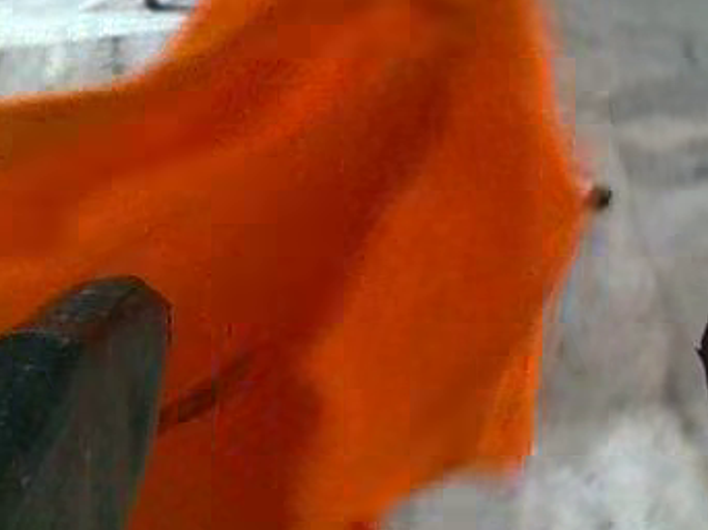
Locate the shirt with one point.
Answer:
(199, 311)

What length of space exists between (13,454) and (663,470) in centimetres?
85.4

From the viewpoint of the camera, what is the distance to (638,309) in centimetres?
93.5

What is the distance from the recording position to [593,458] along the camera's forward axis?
0.836 m

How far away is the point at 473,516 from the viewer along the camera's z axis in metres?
0.806

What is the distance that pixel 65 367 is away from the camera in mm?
71

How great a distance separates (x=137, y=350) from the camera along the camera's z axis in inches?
3.46

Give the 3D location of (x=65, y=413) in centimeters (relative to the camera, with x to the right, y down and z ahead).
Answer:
(-2.3, 1.2, 6.8)

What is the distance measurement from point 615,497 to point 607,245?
30.7 cm

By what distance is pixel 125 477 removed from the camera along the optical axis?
83mm

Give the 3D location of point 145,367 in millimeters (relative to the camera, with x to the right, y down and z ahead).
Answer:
(-22, 11, 90)

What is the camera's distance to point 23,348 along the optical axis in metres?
0.073

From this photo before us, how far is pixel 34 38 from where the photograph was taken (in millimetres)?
1256
